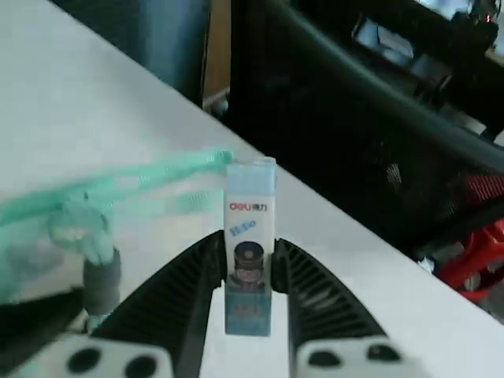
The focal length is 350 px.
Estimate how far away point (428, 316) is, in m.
0.42
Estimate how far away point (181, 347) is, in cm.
7.8
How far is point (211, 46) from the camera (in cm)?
134.1
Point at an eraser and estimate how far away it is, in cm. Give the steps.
Position in the image: (250, 181)
Opposite edges: (246, 334), (251, 163)
Apparent span = √((251 - 246)² + (334 - 163)²) = 171 px
Real span ≈ 6.7 cm
Depth = focal length × real span / apparent span = 350 × 6.7 / 171 = 13.7 cm
